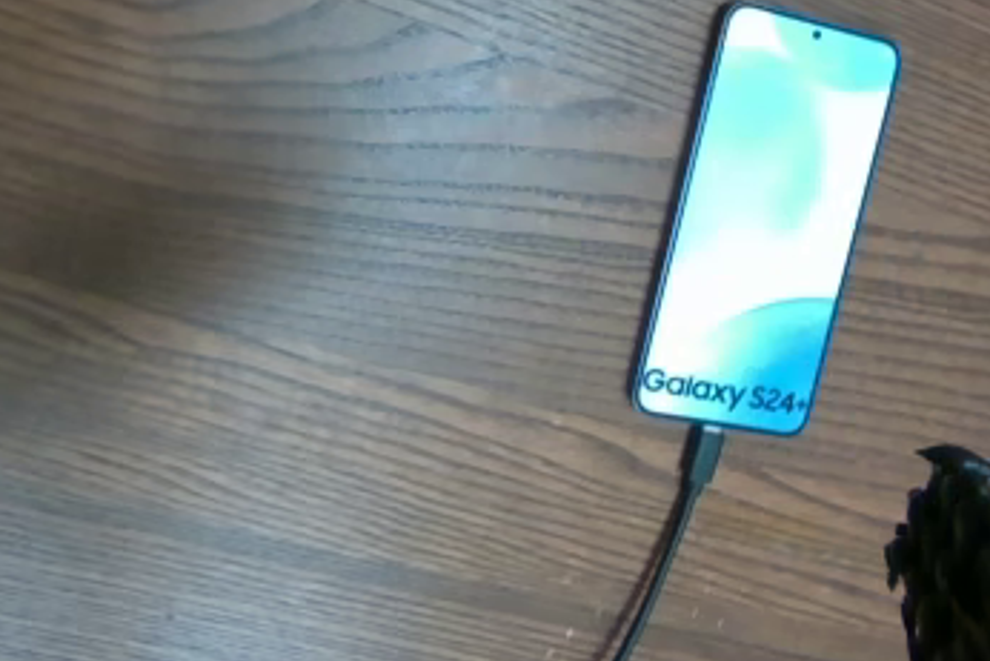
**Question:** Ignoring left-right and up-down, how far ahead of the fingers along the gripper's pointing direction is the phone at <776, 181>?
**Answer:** Around 241 mm to go.

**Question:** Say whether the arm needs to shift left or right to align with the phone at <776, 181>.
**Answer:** That's right.

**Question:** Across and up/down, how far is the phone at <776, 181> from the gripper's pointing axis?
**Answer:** Go 140 mm right and 74 mm down.

